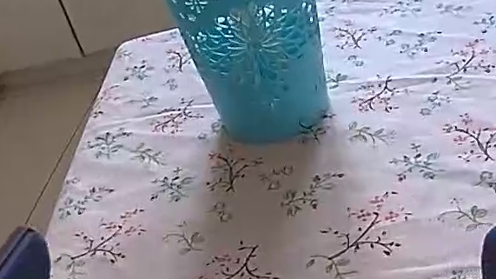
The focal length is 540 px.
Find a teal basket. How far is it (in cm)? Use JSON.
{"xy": [249, 32], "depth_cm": 39.5}
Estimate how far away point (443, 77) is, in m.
0.47
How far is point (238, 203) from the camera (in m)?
0.41
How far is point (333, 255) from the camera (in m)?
0.34
